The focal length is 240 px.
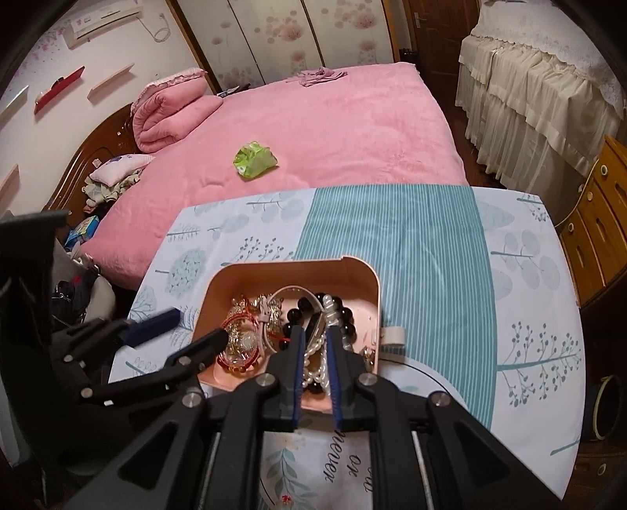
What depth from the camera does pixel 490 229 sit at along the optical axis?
9.20 inches

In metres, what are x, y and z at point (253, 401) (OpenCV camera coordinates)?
(-0.018, 0.039, 0.062)

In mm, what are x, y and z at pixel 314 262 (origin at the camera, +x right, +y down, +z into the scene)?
(0, -8, 220)

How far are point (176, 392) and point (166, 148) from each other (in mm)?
1776

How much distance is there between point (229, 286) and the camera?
0.263 meters

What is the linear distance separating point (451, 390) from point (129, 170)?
5.952 feet

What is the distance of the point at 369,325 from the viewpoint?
0.221 meters

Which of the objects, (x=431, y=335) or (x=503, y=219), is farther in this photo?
(x=503, y=219)

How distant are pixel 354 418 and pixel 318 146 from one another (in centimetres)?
72.1

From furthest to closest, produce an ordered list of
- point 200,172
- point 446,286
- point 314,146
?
point 200,172 > point 314,146 > point 446,286

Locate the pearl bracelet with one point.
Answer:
(328,307)

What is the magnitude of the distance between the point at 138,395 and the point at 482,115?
1753mm

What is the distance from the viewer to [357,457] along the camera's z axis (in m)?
0.159

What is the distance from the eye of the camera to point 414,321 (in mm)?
211

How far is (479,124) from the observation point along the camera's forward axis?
1.049m

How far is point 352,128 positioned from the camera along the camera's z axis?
0.667 meters

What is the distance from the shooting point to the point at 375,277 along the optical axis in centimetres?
19.5

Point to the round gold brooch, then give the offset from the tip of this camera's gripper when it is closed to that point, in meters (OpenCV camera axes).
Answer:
(247, 340), offset (-0.072, 0.038, 0.112)

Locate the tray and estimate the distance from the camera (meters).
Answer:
(289, 266), 0.233 meters

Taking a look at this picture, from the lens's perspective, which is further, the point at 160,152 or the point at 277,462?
the point at 160,152
